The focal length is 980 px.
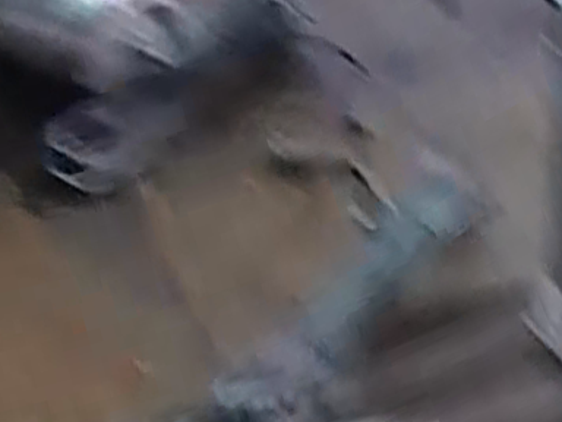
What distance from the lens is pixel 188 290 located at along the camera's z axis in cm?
97.7

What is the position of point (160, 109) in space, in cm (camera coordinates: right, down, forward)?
(-12.3, -10.5, 104.7)

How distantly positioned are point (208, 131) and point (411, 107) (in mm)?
211

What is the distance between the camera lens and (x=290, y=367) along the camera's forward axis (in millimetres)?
695

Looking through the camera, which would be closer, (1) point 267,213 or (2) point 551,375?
(2) point 551,375

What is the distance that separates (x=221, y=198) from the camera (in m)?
0.981

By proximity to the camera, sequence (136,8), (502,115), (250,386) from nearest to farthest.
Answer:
(250,386), (502,115), (136,8)

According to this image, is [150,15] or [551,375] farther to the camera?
[150,15]

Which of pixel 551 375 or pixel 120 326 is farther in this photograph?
pixel 120 326

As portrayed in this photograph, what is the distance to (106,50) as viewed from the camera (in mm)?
1087

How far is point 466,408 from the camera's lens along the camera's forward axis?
2.434ft

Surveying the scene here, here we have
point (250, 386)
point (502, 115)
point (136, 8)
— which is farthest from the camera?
point (136, 8)

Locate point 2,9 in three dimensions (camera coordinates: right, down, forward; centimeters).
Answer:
(-29.6, -21.6, 111.6)

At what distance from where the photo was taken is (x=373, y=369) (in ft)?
2.592

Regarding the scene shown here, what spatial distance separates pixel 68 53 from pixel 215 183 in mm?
242

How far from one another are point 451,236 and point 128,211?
321mm

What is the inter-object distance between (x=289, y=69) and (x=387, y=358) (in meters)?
0.382

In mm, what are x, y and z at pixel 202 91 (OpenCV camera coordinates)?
(-81, -126, 1062)

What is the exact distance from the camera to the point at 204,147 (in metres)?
1.014

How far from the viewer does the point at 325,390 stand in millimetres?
728

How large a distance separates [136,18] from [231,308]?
0.324 metres

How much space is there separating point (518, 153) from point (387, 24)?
31.6cm

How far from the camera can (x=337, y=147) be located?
3.228ft
